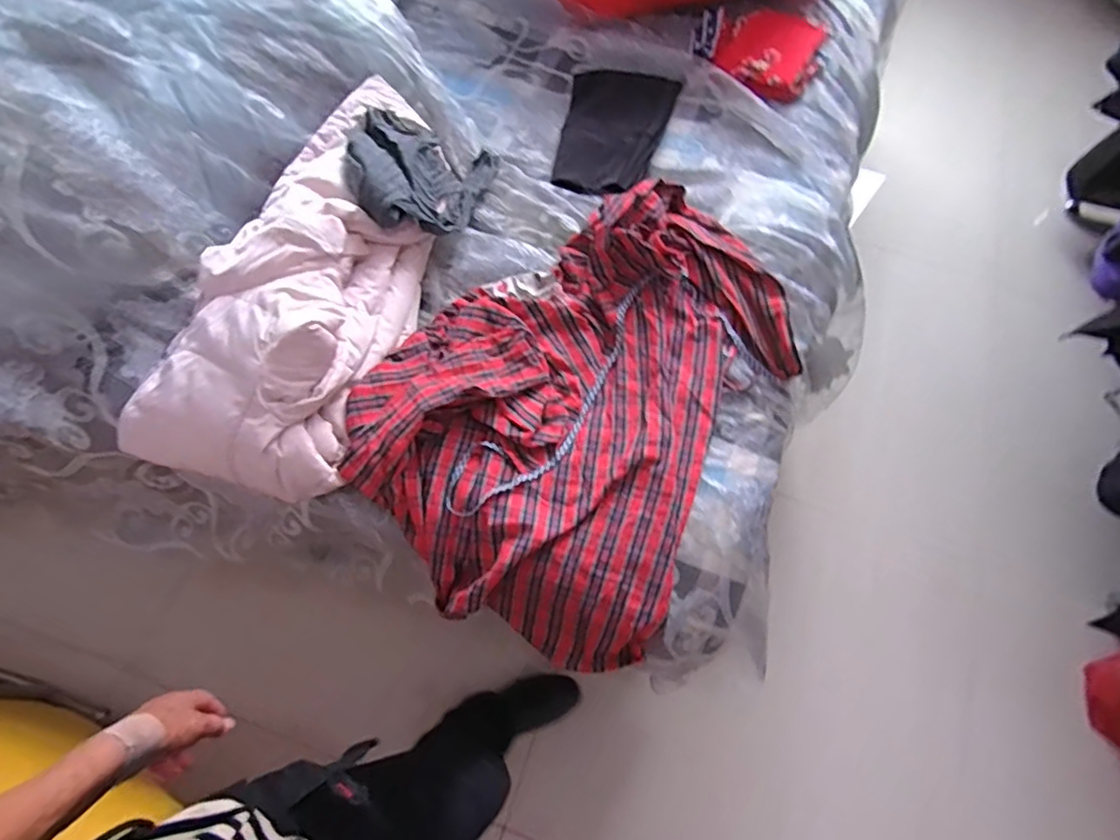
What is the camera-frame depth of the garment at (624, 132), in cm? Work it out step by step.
Opposite edges: (630, 71), (600, 195)
Real size across the view ≈ 22.1 cm
Size in pixels = √((630 − 600)² + (195 − 71)²) = 128 px
Focal length ≈ 590 px
Distance from the camera = focal length × real size ÷ size in pixels = 590 × 22.1 ÷ 128 = 101.9 cm
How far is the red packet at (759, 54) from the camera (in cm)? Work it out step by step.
Opposite edges: (703, 13), (816, 74)
Real size across the view ≈ 23.3 cm
Size in pixels = √((816 − 703)² + (74 − 13)²) = 128 px
Distance from the camera = focal length × real size ÷ size in pixels = 590 × 23.3 ÷ 128 = 107.4 cm
